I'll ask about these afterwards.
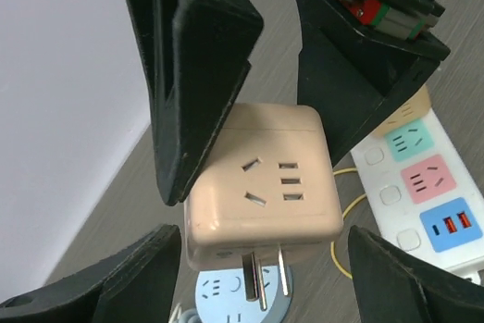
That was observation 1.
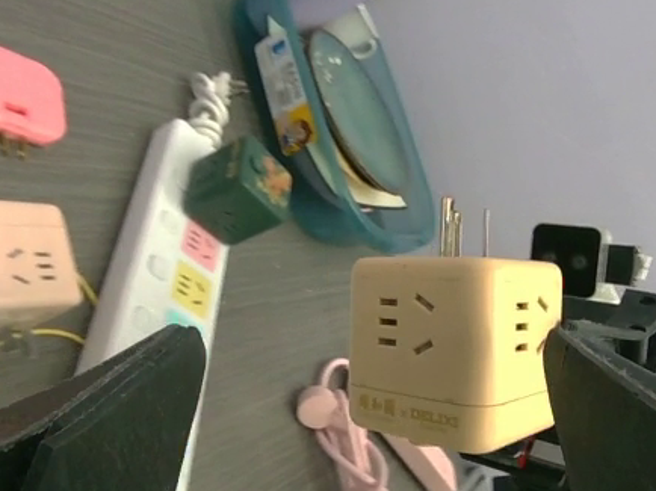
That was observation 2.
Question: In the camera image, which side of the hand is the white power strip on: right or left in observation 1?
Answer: Right.

